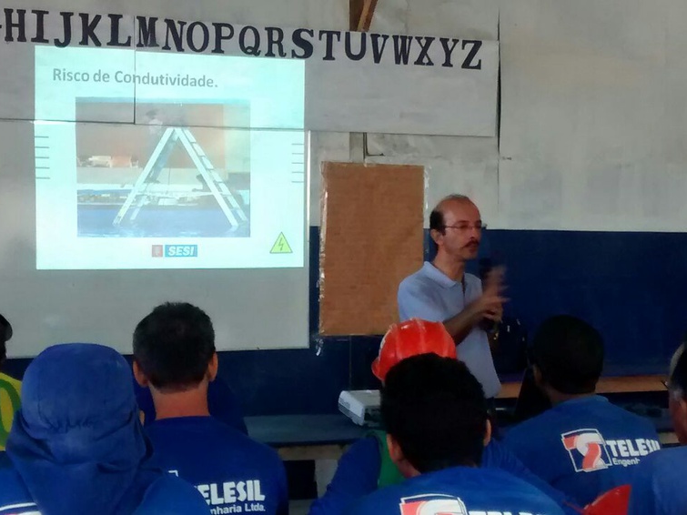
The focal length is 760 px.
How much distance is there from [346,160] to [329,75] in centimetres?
44

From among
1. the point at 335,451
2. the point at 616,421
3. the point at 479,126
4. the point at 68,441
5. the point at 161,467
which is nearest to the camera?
the point at 68,441

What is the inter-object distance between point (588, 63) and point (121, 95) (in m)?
2.56

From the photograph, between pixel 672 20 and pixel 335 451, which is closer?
pixel 335 451

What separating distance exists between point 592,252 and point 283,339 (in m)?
1.82

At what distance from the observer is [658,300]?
14.6 feet

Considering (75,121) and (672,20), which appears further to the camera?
(672,20)

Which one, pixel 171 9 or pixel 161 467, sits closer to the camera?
pixel 161 467

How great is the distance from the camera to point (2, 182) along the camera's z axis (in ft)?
11.2

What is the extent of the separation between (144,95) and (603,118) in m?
2.52

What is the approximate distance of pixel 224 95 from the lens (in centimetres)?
369

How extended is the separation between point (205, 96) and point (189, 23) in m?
0.35

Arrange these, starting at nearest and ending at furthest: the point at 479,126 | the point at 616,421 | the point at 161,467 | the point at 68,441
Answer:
the point at 68,441 < the point at 161,467 < the point at 616,421 < the point at 479,126

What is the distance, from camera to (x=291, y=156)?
3798mm

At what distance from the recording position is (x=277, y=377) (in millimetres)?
3863

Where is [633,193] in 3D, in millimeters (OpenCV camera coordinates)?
(1641, -363, 4381)

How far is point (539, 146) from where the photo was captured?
13.9 feet

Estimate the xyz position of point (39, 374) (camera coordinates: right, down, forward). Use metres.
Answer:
(-0.44, 0.17, 1.09)

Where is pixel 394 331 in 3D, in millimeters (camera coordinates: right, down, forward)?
(116, 169, 1749)

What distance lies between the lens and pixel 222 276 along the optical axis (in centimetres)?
374

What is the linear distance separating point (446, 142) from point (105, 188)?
1769 mm

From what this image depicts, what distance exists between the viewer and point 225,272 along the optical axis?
12.3 ft

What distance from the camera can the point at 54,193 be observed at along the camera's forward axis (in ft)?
11.4
